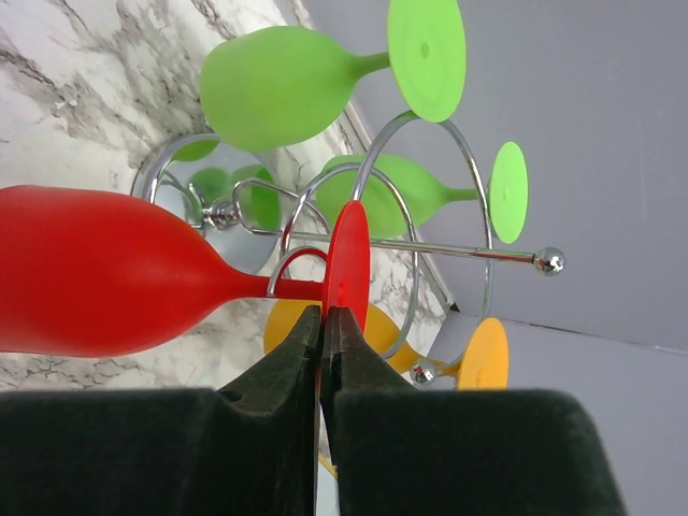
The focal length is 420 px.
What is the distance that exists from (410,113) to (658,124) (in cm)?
29.8

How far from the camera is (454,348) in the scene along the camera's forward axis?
2.481ft

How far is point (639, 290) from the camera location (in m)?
0.538

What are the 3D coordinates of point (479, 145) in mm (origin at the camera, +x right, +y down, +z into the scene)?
(157, -134, 495)

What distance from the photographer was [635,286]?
1.761 feet

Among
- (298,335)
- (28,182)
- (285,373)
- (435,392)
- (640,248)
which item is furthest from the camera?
(640,248)

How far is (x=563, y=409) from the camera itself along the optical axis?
3.4cm

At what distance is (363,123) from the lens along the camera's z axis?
548mm

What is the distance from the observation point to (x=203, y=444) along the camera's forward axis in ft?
0.104

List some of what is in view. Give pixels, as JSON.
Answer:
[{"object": "chrome wine glass rack", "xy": [430, 248]}, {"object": "red wine glass", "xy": [97, 269]}]

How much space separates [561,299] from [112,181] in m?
0.602

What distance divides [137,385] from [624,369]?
628mm

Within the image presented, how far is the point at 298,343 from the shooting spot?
10.4 centimetres

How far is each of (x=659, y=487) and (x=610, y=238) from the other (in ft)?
0.991

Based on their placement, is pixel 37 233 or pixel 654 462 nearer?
pixel 37 233

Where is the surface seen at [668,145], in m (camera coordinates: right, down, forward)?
(0.298, -0.106, 0.387)

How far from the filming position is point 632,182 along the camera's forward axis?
0.432m

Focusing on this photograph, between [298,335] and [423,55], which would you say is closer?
[298,335]
